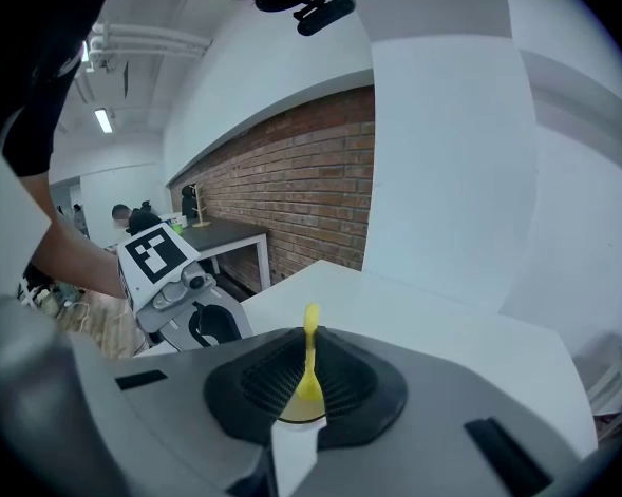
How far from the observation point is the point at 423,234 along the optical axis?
34.0 centimetres

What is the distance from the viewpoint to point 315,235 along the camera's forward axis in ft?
2.615

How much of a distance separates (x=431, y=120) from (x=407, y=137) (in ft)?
0.233

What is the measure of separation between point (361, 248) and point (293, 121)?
2.314ft

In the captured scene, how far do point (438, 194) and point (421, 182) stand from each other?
0.049 meters

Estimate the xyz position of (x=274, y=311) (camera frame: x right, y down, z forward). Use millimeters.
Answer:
(-78, 133, 317)

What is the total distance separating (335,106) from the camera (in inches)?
21.01

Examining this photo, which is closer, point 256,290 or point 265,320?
point 265,320

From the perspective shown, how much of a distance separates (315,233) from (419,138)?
1.927ft

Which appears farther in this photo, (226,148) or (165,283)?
(226,148)

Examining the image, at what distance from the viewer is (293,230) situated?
883mm

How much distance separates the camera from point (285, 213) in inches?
34.74

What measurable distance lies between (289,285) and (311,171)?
549mm

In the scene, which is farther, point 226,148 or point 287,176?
point 226,148

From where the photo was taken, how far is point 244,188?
107.2cm

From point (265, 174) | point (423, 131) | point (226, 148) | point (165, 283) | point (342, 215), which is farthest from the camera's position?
point (226, 148)

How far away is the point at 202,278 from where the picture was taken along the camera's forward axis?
0.523ft

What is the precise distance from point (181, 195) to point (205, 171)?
1629 millimetres

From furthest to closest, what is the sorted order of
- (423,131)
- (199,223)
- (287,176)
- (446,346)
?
(199,223), (287,176), (423,131), (446,346)

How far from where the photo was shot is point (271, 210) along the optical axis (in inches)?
37.21

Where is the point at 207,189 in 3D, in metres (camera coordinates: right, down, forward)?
(-1.148, -0.659, 1.538)

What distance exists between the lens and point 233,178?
113.4cm

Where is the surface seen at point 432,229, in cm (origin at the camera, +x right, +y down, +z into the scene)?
(28.8, -4.6, 32.4)
